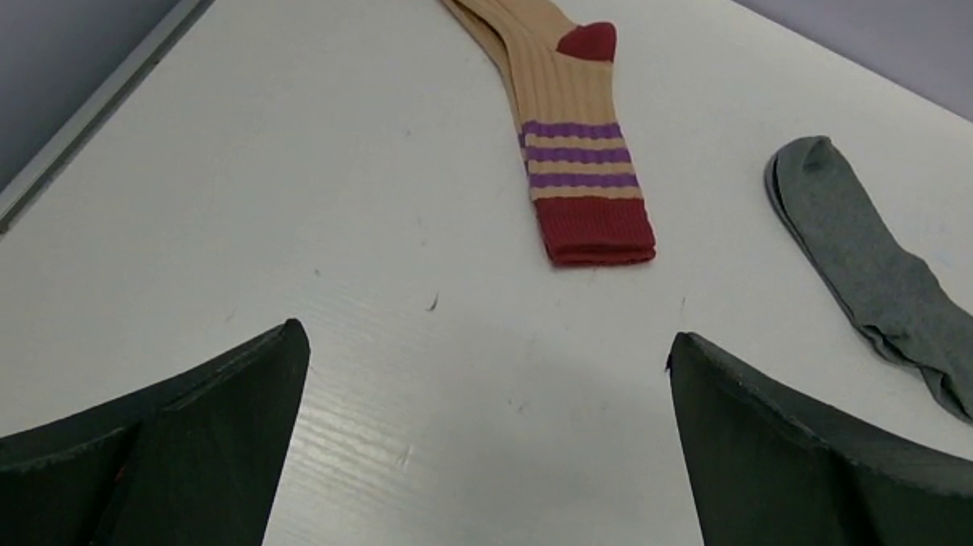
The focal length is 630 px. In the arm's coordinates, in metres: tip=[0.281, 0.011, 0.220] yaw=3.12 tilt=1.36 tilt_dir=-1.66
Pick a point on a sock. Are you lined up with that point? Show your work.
Sock: at (886, 287)
Going straight down, the gripper lands at: (391, 476)
Offset right in the picture ≈ 0.346 m
Offset up in the picture ≈ 0.149 m
Picture right, in the arm's axes = (cos(yaw), sin(yaw)) = (cos(3.12), sin(3.12)) = (-1.000, 0.022)
Picture up, in the arm's axes = (-sin(yaw), cos(yaw)) = (-0.022, -1.000)
Move = offset right × picture right + offset up × picture up = 0.346 × (-1.000, 0.022) + 0.149 × (-0.022, -1.000) = (-0.349, -0.141) m
Goal = tip + move = (0.281, 0.011) + (-0.349, -0.141) = (-0.068, -0.130) m
Length of the move = √((-0.349)² + (-0.141)²) = 0.376 m
Lined up (within 0.02 m)? 0.376 ≥ 0.02, so no
